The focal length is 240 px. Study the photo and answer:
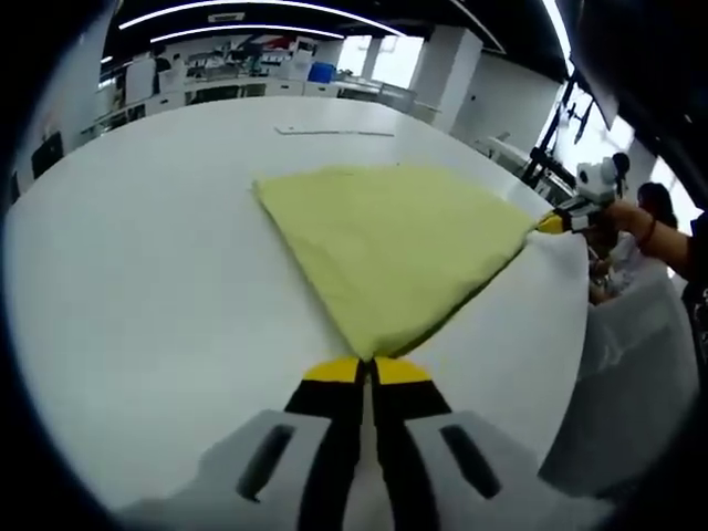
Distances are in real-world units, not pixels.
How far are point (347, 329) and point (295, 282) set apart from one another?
5.2 cm

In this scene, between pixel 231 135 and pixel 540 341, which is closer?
pixel 540 341

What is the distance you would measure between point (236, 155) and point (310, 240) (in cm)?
22.7

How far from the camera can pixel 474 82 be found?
3.51 meters

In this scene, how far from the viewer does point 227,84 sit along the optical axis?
1.48m

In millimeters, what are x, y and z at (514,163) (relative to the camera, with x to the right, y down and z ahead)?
(1505, -977, 1823)

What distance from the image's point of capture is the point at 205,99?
6.242ft

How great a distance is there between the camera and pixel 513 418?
114mm

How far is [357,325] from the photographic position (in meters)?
0.14

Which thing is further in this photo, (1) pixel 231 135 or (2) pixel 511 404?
(1) pixel 231 135

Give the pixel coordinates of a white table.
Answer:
[144,288]

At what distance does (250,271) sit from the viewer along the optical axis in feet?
0.52

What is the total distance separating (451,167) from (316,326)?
1.530 ft

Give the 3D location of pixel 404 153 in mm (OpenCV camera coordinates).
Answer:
(83, -223, 442)

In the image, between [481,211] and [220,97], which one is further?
[220,97]

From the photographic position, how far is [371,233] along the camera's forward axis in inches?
8.17

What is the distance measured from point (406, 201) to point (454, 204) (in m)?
0.09

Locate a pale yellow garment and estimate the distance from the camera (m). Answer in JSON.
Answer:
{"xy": [398, 243], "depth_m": 0.206}

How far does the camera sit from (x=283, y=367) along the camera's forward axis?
0.12 m

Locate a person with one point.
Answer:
(664, 238)
